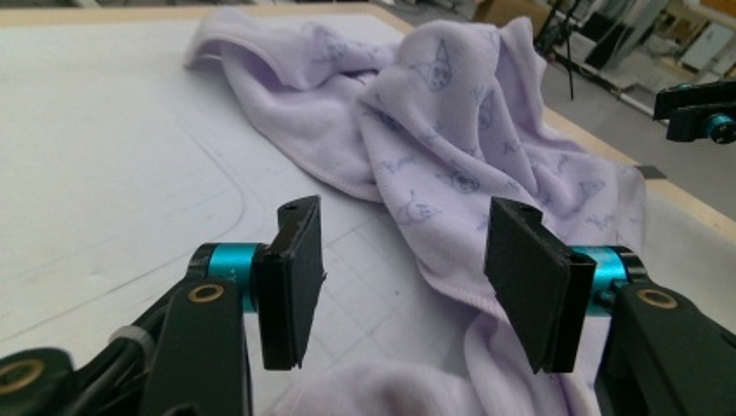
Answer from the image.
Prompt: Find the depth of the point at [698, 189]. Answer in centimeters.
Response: 196.7

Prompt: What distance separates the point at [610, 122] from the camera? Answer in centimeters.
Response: 233.8

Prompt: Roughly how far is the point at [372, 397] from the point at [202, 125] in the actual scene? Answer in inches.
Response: 7.5

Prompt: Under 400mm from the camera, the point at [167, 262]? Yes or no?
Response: Yes

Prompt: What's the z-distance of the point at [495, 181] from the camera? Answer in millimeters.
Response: 231

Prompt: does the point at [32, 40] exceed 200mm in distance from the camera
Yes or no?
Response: Yes

